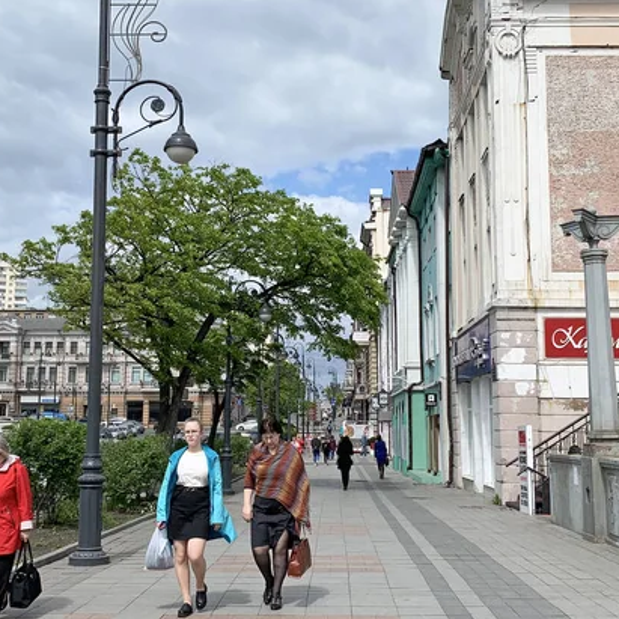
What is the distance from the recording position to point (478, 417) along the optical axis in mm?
24993

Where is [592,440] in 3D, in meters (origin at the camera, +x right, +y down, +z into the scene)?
(4.18, 1.93, 13.56)

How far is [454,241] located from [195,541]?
72.6 ft

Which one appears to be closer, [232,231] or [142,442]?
[142,442]

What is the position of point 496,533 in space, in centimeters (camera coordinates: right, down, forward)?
(298, 358, 1468)

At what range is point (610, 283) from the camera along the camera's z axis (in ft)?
67.3

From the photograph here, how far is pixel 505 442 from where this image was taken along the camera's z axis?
66.9ft

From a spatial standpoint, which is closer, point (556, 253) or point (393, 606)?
point (393, 606)

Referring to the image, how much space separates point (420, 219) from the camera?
39637 millimetres

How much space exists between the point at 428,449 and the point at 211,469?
2933cm

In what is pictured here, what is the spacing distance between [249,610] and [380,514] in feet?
35.3

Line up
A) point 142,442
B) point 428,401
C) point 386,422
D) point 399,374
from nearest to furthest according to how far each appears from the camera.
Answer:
point 142,442 < point 428,401 < point 399,374 < point 386,422

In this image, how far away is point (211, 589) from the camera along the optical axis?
372 inches

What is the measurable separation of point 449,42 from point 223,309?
36.7ft

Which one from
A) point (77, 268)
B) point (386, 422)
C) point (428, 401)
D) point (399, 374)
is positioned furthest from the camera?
point (386, 422)

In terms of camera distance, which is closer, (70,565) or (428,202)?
(70,565)

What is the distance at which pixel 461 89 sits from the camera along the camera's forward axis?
87.8ft

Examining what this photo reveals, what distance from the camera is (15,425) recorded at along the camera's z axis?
14128mm

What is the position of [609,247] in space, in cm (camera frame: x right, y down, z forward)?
(673, -139, 2061)

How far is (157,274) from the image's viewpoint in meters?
24.0

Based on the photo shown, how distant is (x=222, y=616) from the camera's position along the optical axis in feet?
26.2

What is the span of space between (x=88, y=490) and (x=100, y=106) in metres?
4.95

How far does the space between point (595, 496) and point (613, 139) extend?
10612mm
